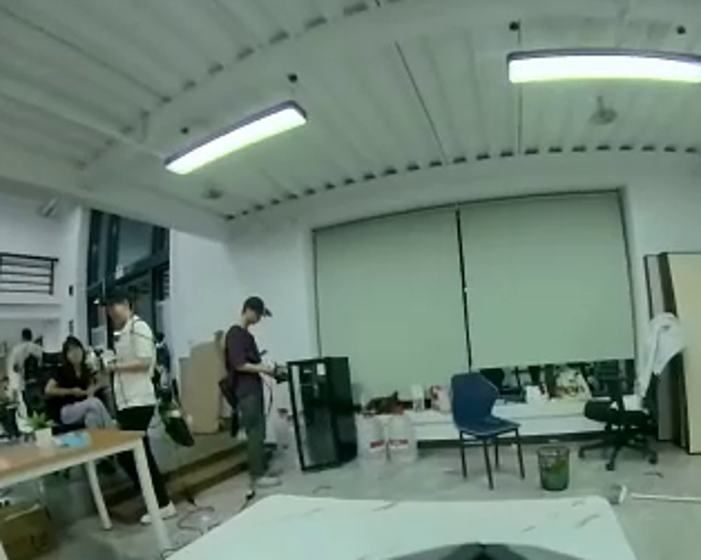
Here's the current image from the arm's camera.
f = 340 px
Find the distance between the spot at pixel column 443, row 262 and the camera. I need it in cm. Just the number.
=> 363.1
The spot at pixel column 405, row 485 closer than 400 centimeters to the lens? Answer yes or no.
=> Yes.
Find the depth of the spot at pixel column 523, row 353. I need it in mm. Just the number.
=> 3031
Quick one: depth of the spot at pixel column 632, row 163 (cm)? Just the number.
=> 263.5
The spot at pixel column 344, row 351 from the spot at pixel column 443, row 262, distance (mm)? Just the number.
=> 1531
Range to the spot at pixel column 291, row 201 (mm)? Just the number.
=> 4436
